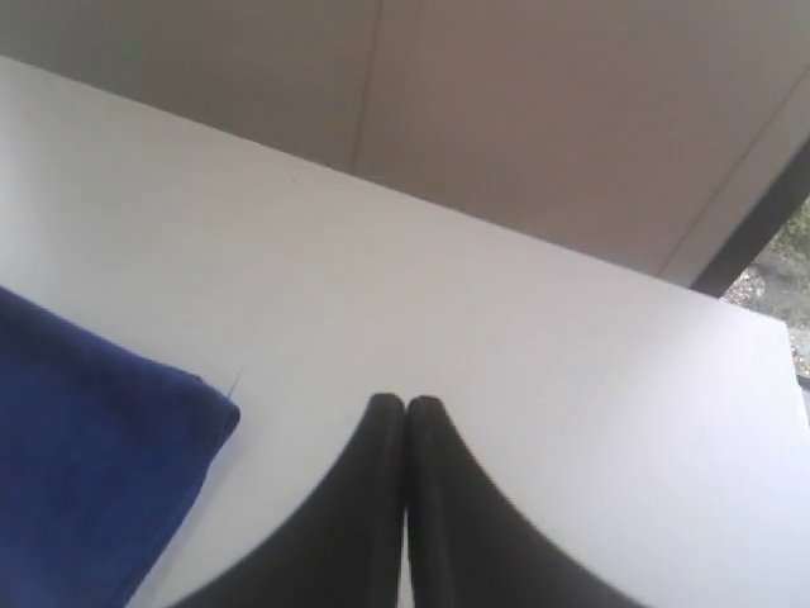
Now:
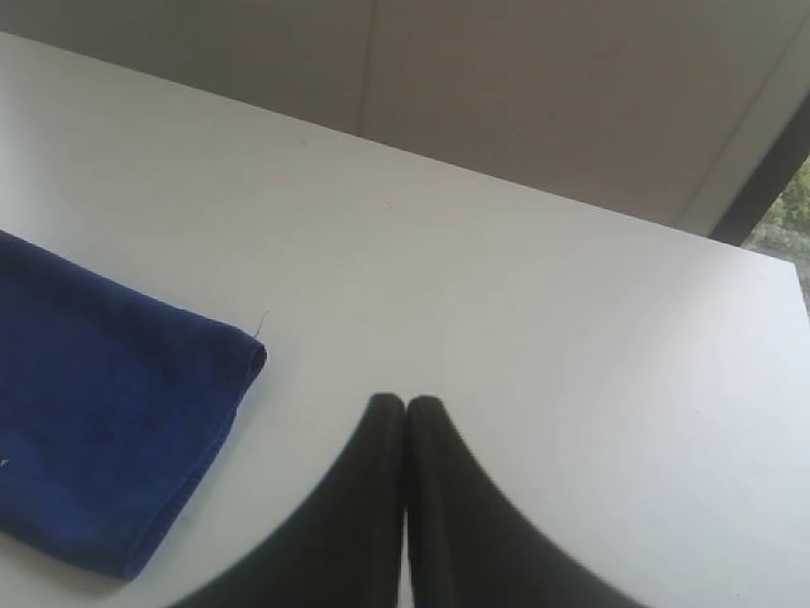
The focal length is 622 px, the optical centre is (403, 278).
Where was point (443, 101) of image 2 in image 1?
[441, 132]
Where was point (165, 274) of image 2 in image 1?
[143, 321]
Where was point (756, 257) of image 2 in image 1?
[745, 317]
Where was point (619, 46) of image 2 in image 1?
[619, 86]
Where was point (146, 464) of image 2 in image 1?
[109, 533]
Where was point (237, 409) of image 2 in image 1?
[207, 473]
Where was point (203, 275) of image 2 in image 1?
[182, 323]
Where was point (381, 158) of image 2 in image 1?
[372, 200]
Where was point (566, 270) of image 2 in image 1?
[552, 326]
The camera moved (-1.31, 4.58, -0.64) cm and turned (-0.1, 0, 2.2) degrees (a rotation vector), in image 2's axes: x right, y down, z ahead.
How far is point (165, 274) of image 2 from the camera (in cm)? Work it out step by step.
In image 1: (143, 321)
Lens distortion: small
With the camera's turn undone = (143, 321) rotated by (0.1, 0, -2.2) degrees = (145, 330)
Disparity in y = 330 - 274 = 56 px
Pixels from centre = 330 - 278 = 52 px
Depth = (focal length * move down - pixels from centre * move ahead) / disparity = (622 * 4.58 - 52 * (-0.64)) / 56 = (2848.76 - (-33.28)) / 56 = 2882.04 / 56 = 51.5 cm
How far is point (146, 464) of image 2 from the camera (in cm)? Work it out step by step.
In image 1: (109, 533)
Lens distortion: small
With the camera's turn undone = (109, 533) rotated by (0.1, 0, -2.2) degrees = (119, 543)
Disparity in y = 543 - 464 = 79 px
Pixels from centre = 543 - 278 = 265 px
Depth = (focal length * move down - pixels from centre * move ahead) / disparity = (622 * 4.58 - 265 * (-0.64)) / 79 = (2848.76 - (-169.6)) / 79 = 3018.36 / 79 = 38.2 cm
